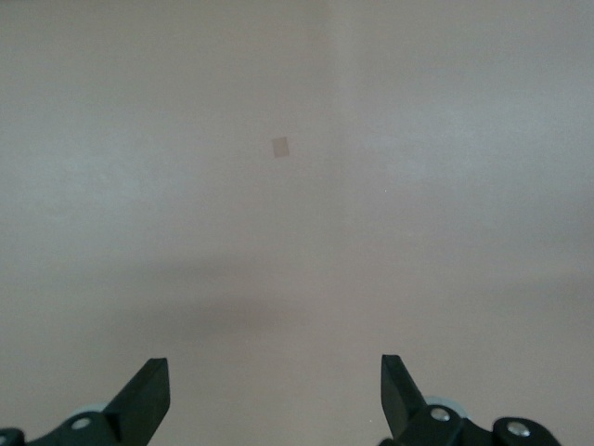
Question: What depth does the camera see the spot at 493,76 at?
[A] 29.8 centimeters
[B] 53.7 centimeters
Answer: B

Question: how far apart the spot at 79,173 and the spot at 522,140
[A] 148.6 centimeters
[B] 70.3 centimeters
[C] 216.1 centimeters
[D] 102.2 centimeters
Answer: B

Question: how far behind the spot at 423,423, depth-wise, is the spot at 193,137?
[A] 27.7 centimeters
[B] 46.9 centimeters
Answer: B

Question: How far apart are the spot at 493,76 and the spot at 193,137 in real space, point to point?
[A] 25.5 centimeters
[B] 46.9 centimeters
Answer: B

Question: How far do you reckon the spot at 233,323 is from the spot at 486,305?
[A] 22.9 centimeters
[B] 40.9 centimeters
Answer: B

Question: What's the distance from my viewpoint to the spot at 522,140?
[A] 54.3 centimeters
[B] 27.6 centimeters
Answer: A

